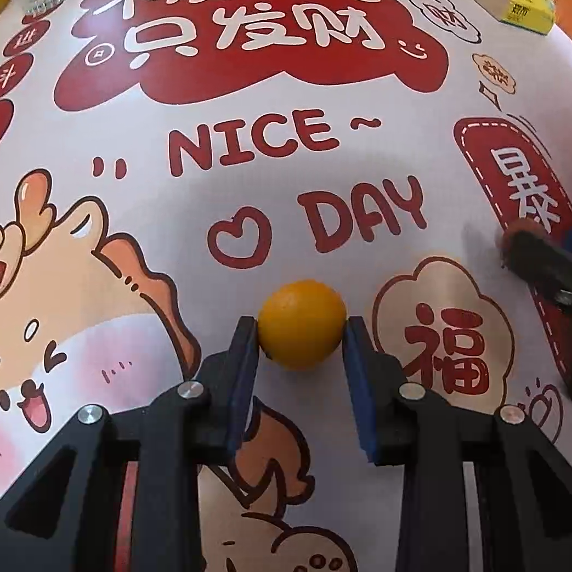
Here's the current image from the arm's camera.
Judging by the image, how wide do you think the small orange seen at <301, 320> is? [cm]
2.9 centimeters
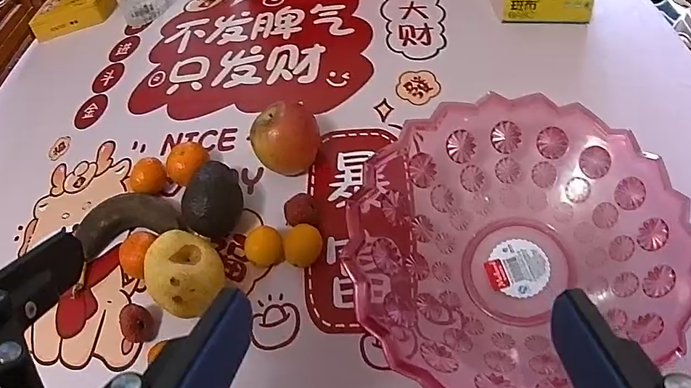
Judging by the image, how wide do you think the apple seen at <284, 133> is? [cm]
6.8 centimeters
